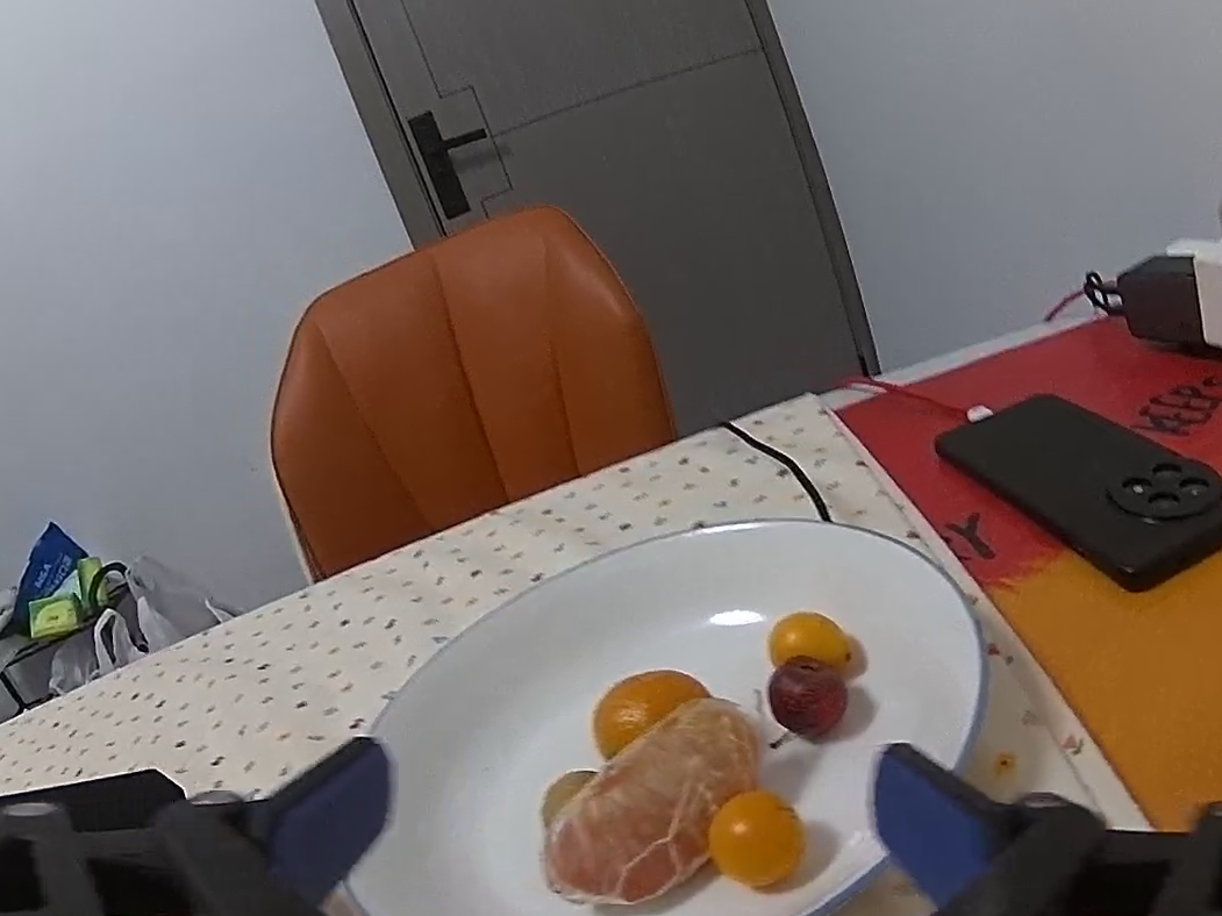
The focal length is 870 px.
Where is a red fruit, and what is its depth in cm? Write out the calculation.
Pixel: (807, 692)
Edges: (770, 682), (844, 713)
Span in the image = sqrt((844 - 770)^2 + (713 - 682)^2) = 80 px
True span: about 2.5 cm
Distance from the camera = focal length * true span / span in the image = 870 * 2.5 / 80 = 27.2 cm
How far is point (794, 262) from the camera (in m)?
1.87
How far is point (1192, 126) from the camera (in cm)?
63.2
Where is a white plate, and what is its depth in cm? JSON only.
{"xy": [490, 718], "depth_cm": 32.2}
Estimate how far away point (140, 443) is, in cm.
185.6
